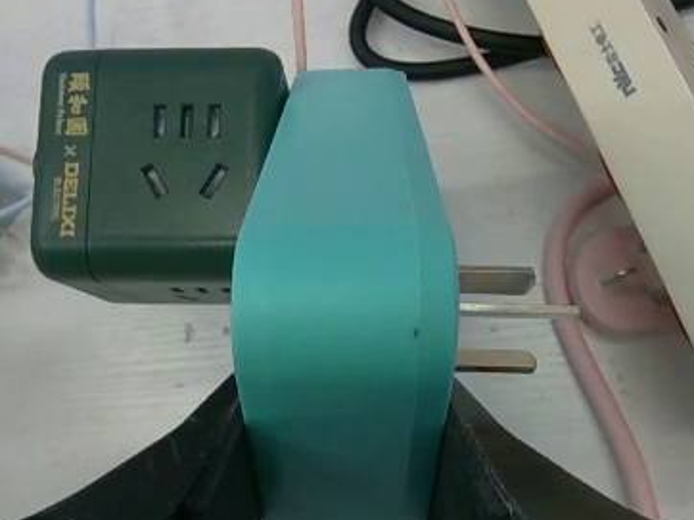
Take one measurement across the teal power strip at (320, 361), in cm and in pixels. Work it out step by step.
Real span ≈ 3.1 cm
Edge pixels: (236, 361), (455, 361)
Apparent span = 455 - 236 = 219 px
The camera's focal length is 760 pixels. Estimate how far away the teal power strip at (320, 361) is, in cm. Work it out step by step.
Depth = focal length × real span / apparent span = 760 × 3.1 / 219 = 10.8 cm
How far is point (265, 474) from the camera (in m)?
0.123
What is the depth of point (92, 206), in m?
0.170
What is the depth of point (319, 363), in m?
0.104
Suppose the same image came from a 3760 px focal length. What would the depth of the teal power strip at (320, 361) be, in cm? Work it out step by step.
Depth = focal length × real span / apparent span = 3760 × 3.1 / 219 = 53.2 cm
